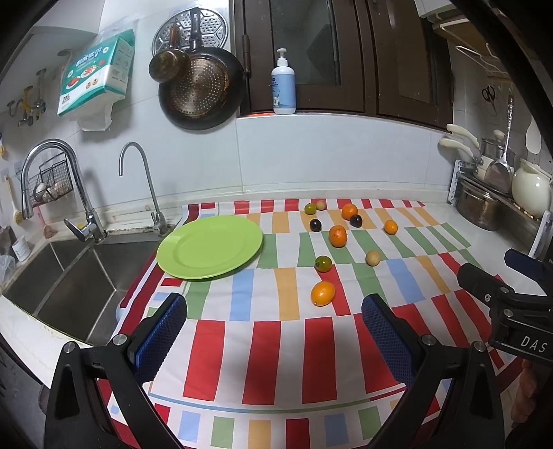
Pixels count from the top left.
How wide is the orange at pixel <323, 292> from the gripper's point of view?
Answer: 1.4 inches
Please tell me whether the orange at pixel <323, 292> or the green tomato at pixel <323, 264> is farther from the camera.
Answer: The green tomato
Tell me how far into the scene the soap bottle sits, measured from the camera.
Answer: 16.6 inches
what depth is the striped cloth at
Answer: 8.3 inches
